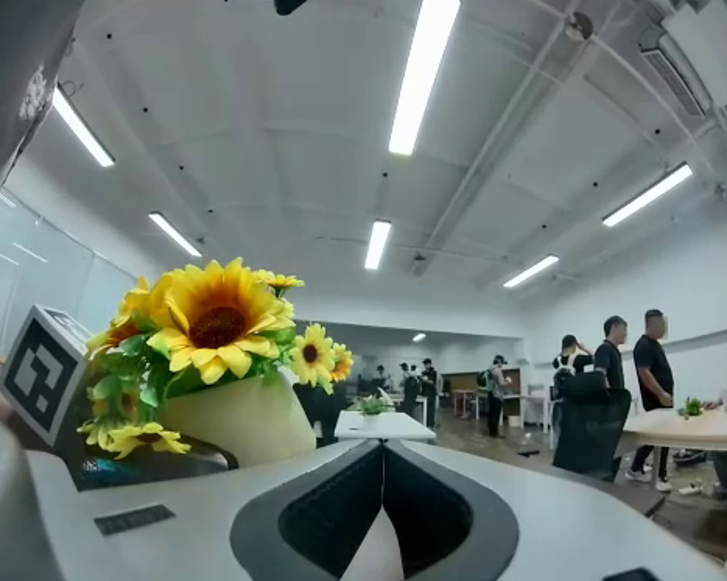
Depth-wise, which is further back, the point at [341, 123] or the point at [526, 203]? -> My answer is the point at [526, 203].
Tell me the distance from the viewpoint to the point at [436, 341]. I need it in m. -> Maybe 5.81 meters.
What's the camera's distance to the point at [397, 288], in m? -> Estimated at 5.02 meters.
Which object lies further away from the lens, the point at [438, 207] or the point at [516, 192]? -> The point at [438, 207], it's more distant.
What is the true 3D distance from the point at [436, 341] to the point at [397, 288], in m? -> Approximately 1.96 meters.
